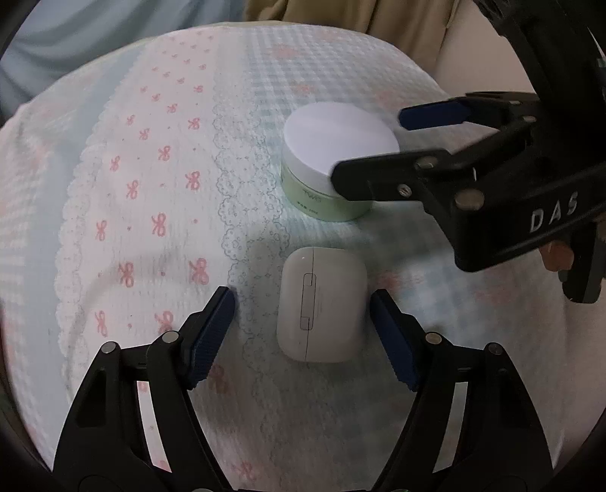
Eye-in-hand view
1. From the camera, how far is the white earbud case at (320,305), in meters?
0.094 meters.
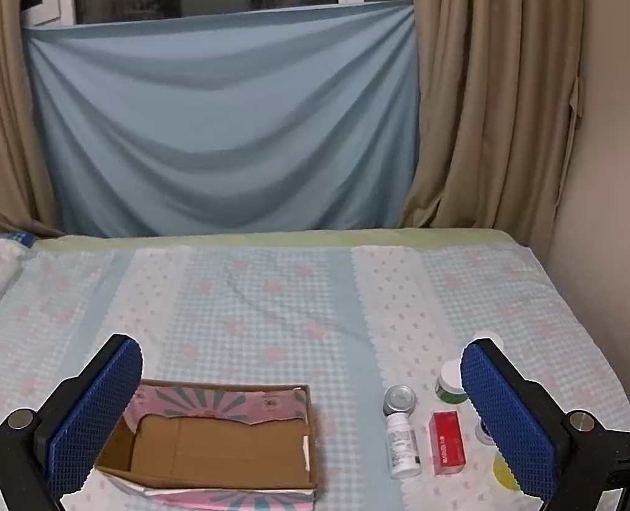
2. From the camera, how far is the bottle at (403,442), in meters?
0.511 meters.
